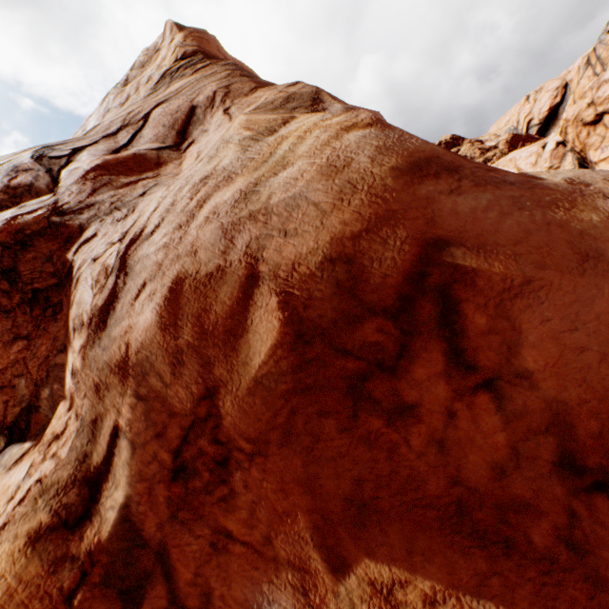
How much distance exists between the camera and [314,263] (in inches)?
143

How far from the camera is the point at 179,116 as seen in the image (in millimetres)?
9656

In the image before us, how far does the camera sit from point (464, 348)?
3.23m

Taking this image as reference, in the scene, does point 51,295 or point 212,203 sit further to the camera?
point 51,295

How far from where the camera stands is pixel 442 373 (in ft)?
10.8

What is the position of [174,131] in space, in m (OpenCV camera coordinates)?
(-4.09, -5.43, 9.58)

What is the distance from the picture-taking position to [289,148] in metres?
4.71

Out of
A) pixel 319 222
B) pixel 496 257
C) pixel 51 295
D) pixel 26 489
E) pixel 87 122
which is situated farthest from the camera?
pixel 87 122

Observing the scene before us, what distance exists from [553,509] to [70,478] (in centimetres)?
686

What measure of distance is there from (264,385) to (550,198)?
409 centimetres

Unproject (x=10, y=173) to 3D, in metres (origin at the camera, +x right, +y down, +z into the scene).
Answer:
(-9.04, -4.03, 9.38)

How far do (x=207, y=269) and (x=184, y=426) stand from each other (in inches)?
92.7

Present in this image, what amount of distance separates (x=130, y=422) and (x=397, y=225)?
4.82 m

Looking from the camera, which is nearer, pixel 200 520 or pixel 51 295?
pixel 200 520

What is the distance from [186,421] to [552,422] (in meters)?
4.57

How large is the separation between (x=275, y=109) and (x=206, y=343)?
5.69m

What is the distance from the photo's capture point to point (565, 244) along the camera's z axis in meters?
3.19

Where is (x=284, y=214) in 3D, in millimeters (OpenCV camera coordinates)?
(-251, -1156, 3914)

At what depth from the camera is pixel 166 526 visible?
4.46 m

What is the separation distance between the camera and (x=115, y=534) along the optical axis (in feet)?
14.8

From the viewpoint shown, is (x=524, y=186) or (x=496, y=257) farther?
(x=524, y=186)

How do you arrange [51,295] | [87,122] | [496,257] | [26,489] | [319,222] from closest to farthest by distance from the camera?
1. [496,257]
2. [319,222]
3. [26,489]
4. [51,295]
5. [87,122]

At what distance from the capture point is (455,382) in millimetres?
3283
